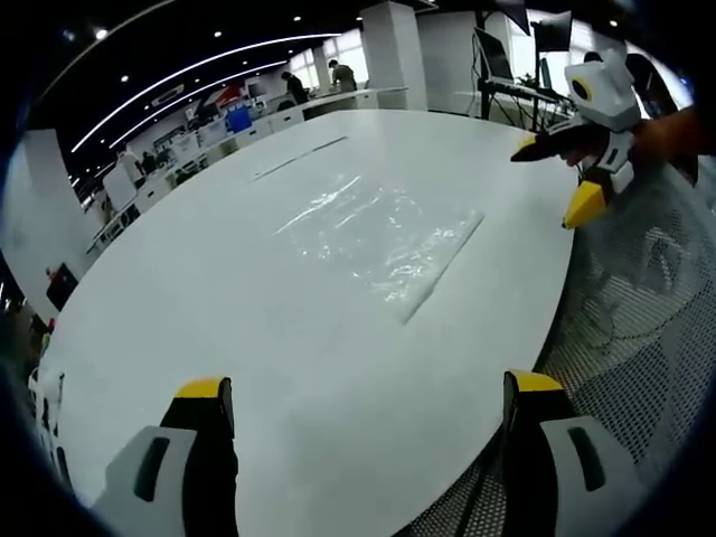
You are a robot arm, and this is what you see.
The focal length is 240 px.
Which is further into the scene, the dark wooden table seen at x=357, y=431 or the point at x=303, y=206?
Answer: I'd need a view that shows the dark wooden table, and this one doesn't.
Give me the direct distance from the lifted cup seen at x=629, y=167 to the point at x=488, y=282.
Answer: There isn't a lifted cup in this view.
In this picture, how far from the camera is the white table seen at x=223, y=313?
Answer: 21.4 cm
